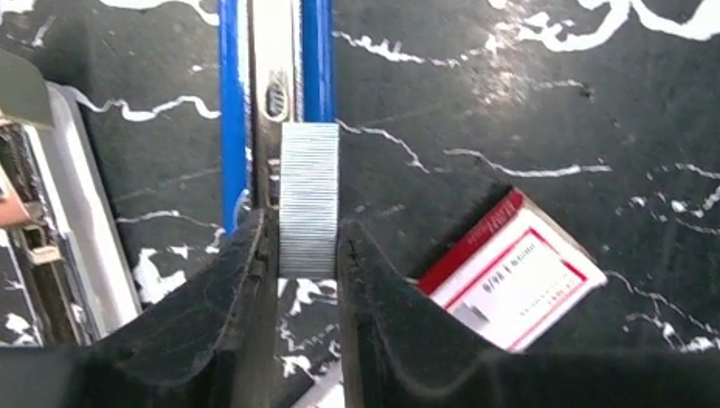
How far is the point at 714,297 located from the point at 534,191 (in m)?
0.075

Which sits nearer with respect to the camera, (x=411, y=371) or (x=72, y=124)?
(x=411, y=371)

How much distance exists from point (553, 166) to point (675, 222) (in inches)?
1.84

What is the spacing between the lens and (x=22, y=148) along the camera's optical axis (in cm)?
17.7

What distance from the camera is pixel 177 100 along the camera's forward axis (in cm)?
20.8

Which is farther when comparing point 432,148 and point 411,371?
point 432,148

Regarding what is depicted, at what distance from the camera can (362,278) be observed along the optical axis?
0.345 feet

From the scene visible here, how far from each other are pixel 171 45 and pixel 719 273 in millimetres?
197

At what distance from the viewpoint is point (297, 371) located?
23.8 cm

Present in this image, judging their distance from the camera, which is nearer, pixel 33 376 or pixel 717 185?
pixel 33 376

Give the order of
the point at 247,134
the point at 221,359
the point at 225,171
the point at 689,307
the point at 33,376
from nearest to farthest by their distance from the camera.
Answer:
the point at 33,376
the point at 221,359
the point at 247,134
the point at 225,171
the point at 689,307

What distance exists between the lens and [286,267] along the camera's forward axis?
14.9 cm

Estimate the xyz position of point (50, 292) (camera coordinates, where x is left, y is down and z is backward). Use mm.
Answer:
(94, 27, -200)

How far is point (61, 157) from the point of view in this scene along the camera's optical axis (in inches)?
7.75

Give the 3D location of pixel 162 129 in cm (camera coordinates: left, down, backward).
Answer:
(6.4, -2.4, -21.1)

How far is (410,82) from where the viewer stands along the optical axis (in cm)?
21.2

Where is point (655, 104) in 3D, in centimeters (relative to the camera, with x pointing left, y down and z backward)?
(-9.4, -3.2, -21.8)

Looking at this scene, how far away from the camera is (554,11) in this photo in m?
0.208

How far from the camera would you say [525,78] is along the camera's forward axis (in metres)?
0.213

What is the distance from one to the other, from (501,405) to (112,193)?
0.666 ft

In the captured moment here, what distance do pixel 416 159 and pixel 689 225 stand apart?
9.5cm

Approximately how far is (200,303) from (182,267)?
0.137 m

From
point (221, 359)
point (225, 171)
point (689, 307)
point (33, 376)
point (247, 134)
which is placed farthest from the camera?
point (689, 307)
